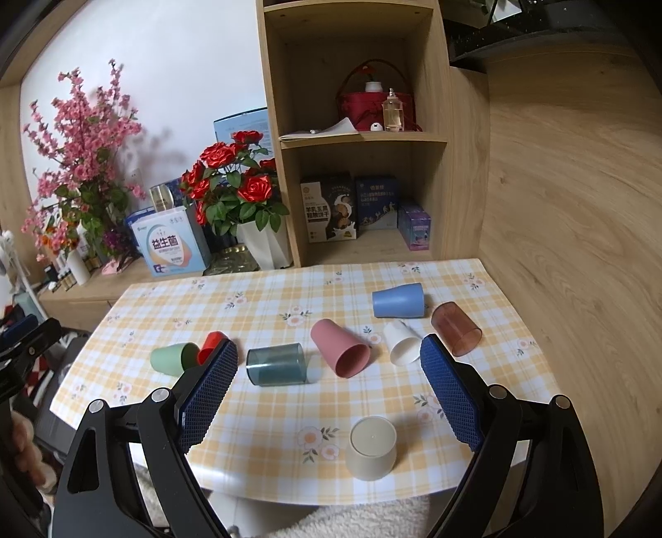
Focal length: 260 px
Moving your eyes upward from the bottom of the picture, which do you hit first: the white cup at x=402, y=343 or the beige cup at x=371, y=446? The beige cup
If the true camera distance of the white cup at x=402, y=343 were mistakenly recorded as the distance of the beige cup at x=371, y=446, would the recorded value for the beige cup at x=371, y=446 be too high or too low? Too high
